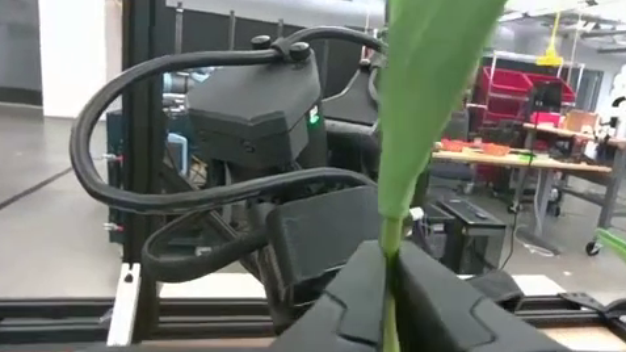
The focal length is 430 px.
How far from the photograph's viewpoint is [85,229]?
287.4cm

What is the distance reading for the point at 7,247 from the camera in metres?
2.53

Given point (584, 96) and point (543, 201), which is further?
point (584, 96)

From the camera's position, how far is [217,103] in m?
0.20

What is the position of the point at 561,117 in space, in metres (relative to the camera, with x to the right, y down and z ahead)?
(2.412, -0.568, 3.900)

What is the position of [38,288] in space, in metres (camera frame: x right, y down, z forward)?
(-1.339, 0.552, 2.171)

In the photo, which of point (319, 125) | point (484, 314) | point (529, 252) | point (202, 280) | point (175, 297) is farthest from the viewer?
point (529, 252)

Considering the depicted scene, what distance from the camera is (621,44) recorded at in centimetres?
445.6

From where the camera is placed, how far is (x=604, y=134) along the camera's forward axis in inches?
121.74

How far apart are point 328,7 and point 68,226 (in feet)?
10.66

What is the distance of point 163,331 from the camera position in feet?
1.83

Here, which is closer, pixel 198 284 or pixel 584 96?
pixel 198 284

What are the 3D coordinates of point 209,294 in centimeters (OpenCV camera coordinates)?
(-15.3, 17.7, 64.2)

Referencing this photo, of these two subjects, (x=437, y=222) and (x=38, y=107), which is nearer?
(x=437, y=222)

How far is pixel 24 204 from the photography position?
124.44 inches

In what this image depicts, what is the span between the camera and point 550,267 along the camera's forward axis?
2.91 m

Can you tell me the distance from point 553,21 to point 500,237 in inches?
134.44

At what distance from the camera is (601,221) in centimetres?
326.0

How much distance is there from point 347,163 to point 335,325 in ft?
0.68

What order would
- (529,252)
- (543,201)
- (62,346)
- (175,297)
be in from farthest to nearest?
(543,201), (529,252), (175,297), (62,346)

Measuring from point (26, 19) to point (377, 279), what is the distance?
226.64 inches

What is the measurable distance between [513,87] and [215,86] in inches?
179.48

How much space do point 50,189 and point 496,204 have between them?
3.93 m
